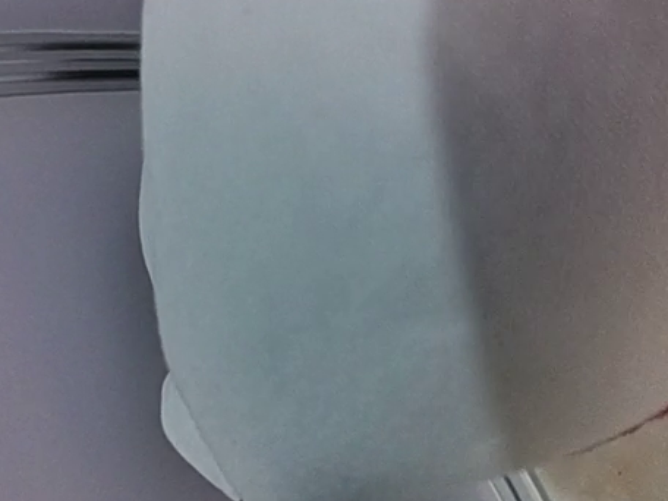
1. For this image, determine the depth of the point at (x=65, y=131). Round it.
0.29 meters
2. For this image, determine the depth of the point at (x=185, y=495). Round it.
0.21 meters
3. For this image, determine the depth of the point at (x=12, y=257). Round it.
0.23 meters
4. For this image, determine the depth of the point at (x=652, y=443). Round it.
0.19 meters
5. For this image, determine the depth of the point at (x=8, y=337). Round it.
0.20 meters
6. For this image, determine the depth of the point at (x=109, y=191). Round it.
0.28 meters
